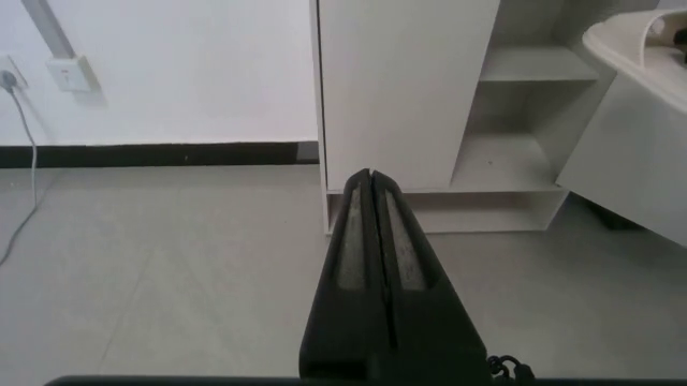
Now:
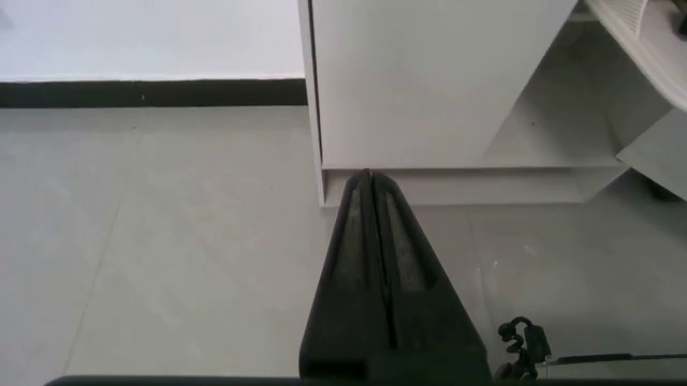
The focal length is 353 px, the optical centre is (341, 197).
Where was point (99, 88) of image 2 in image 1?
[155, 149]
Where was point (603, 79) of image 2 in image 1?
[540, 131]
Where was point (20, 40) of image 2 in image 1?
[108, 113]
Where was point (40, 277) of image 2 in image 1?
[91, 287]
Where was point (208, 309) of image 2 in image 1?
[230, 312]
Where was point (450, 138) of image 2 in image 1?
[422, 164]
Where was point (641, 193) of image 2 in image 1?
[595, 224]
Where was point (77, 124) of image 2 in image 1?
[133, 177]
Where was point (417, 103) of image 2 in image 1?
[394, 134]
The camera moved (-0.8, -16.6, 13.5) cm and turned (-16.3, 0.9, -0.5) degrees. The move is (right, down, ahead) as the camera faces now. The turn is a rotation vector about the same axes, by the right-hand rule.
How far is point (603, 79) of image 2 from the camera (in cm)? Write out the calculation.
Match in image 1: (540, 131)
Lens distortion: small
With the camera's turn undone = (540, 131) rotated by (16.3, -0.9, 0.5) degrees = (553, 21)
Shift in y = 21 - 79 = -58 px
Pixels from centre = 21 - 197 = -176 px
Depth = (focal length · move down - pixels from centre · move ahead) / shift = (353 · (-16.6) - (-176) · 13.5) / (-58) = (-5859.8 - (-2376)) / (-58) = -3483.8 / (-58) = 60.1 cm
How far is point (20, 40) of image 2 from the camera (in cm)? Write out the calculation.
Match in image 1: (108, 113)
Lens distortion: small
With the camera's turn undone = (108, 113) rotated by (16.3, -0.9, 0.5) degrees = (72, -8)
Shift in x = 72 - 20 = 52 px
Pixels from centre = 72 - 341 = -269 px
Depth = (focal length · move right - pixels from centre · move ahead) / shift = (353 · (-0.8) - (-269) · 13.5) / 52 = (-282.4 - (-3631.5)) / 52 = 3349.1 / 52 = 64.4 cm
